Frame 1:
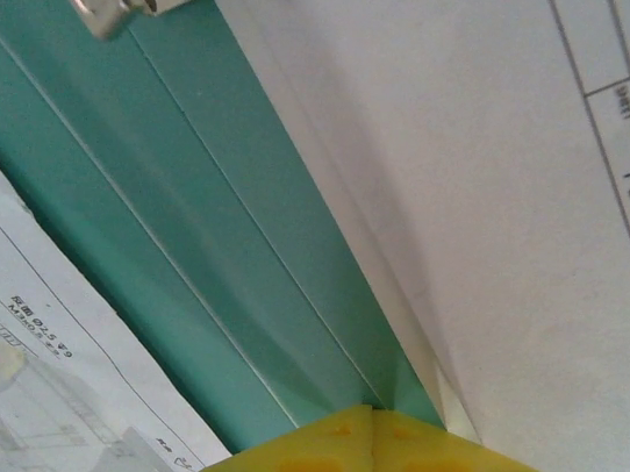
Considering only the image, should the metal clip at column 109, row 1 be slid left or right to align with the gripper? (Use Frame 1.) right
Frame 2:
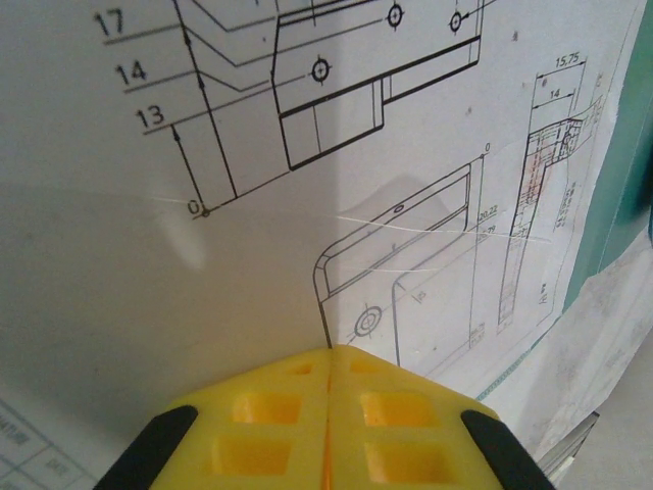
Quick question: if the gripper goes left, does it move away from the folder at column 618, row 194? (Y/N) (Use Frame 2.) Y
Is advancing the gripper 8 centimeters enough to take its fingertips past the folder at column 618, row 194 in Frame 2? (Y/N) N
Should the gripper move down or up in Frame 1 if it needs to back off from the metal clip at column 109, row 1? down
